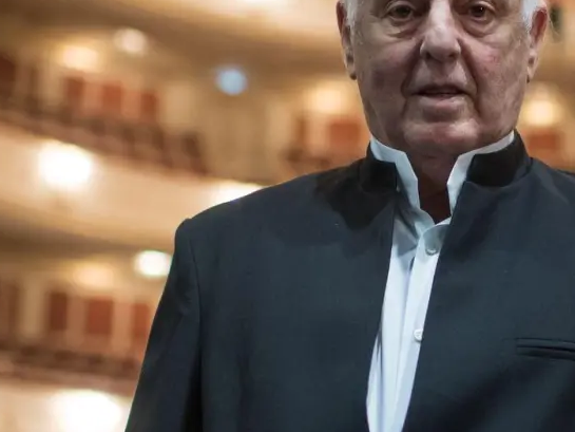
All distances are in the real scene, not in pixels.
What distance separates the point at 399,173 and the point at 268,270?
0.73ft

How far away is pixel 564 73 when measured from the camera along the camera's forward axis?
21485 mm

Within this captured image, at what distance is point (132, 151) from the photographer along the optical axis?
20.2m

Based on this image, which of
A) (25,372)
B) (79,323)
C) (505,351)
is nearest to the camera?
(505,351)

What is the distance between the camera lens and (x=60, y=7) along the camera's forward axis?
20.5 metres

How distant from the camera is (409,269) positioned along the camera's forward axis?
6.90 ft

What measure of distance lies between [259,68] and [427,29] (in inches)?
801

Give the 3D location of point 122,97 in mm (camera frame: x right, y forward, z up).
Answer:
(-2305, 22080, 1670)

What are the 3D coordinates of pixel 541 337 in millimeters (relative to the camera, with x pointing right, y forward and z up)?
(324, 1950, -155)

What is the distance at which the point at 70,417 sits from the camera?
17.5m

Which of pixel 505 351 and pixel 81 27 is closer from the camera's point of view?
pixel 505 351

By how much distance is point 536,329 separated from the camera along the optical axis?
1.96 m

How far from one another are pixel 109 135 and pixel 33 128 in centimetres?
180

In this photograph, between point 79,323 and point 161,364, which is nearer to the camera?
point 161,364

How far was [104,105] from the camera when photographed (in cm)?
2185

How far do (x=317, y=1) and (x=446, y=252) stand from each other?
19.6m

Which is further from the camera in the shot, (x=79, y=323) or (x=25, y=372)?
(x=79, y=323)

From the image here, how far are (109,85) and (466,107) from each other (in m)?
20.2

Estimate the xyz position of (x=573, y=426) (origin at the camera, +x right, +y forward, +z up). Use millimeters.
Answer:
(358, 1915, -264)

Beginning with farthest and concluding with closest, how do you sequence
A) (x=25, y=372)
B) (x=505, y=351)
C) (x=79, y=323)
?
1. (x=79, y=323)
2. (x=25, y=372)
3. (x=505, y=351)

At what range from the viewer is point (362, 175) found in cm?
216

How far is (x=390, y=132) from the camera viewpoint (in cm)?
208

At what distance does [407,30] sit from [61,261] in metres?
18.9
